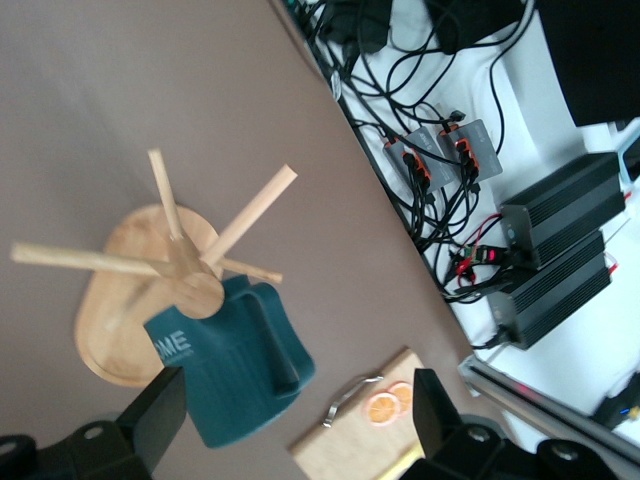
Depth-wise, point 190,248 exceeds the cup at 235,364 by 0.066 m.
